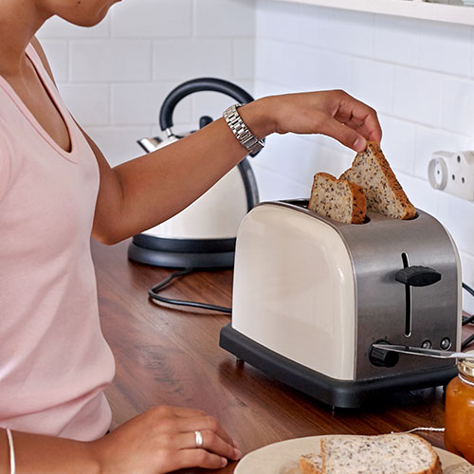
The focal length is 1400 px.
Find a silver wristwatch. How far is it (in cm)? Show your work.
Location: (242, 130)
Opposite edges: (227, 108), (257, 153)
Size in pixels = √((257 - 227)² + (153 - 108)²) = 54 px
Real size ≈ 6.2 cm
Depth = focal length × real size / size in pixels = 1400 × 6.2 / 54 = 160.7 cm
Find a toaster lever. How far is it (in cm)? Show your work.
Location: (418, 276)
Opposite edges: (395, 276), (440, 276)
Size in pixels = 440 - 395 = 45 px
Real size ≈ 4.7 cm
Depth = focal length × real size / size in pixels = 1400 × 4.7 / 45 = 146.2 cm
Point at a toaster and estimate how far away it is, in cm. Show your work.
Location: (343, 301)
Opposite edges: (233, 286), (461, 319)
Size in pixels = √((461 - 233)² + (319 - 286)²) = 230 px
Real size ≈ 25.0 cm
Depth = focal length × real size / size in pixels = 1400 × 25.0 / 230 = 152.2 cm
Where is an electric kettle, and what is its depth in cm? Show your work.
Location: (206, 212)
Opposite edges: (191, 267), (213, 78)
Size in pixels = √((213 - 191)² + (267 - 78)²) = 190 px
Real size ≈ 28.1 cm
Depth = focal length × real size / size in pixels = 1400 × 28.1 / 190 = 207.1 cm
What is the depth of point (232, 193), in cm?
207.2
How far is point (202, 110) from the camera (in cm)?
245.5
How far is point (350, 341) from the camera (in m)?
1.490
